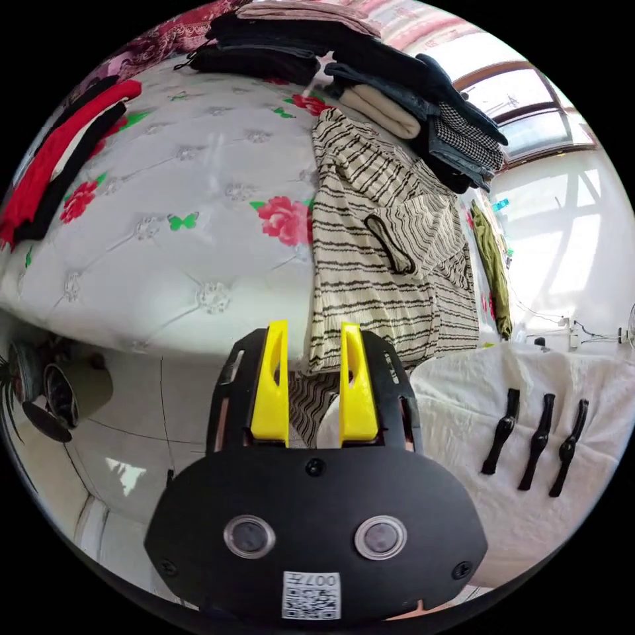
Q: How far does pixel (x=407, y=258) lie from the point of view of this shot? Report lengths in inches. Round it.
A: about 12 in
Q: Can you tell me which is farther away, pixel (x=358, y=255) or pixel (x=417, y=257)?
A: pixel (x=417, y=257)
Q: Which object, pixel (x=284, y=210) or pixel (x=405, y=335), has more distance to the camera?
A: pixel (x=405, y=335)
Q: Give me the range from the camera to pixel (x=260, y=230). Report lengths in inches. Round it.
A: about 8 in
Q: What's the length of the vector from pixel (x=358, y=255) to pixel (x=407, y=258)? Report lengths in inches. Round it.
A: about 4 in
Q: I need to know if pixel (x=420, y=169) is closer than 9.9 in to the camera. Reply YES or NO.
A: NO
Q: how far is it pixel (x=260, y=230) to pixel (x=417, y=257)
Report lengths in inches. Round it.
A: about 12 in
Q: Using depth, how far is pixel (x=284, y=210) from pixel (x=420, y=169)? Report lengths in inches. Round it.
A: about 22 in
